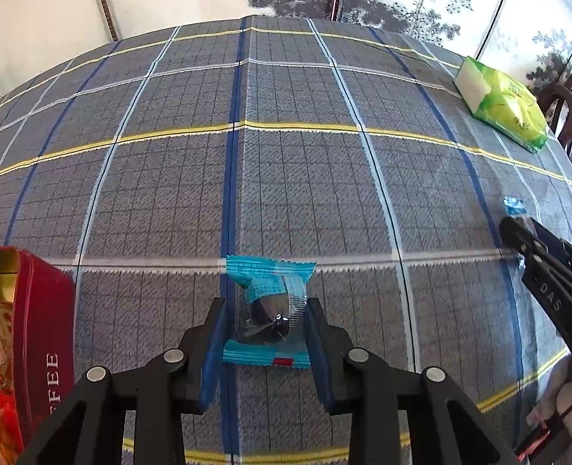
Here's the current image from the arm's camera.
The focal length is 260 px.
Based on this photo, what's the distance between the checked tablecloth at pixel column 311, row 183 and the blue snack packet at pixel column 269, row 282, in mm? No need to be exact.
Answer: 87
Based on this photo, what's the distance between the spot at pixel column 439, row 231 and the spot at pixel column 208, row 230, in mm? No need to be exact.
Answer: 155
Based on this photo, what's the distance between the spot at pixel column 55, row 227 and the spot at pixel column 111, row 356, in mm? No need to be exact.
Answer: 111
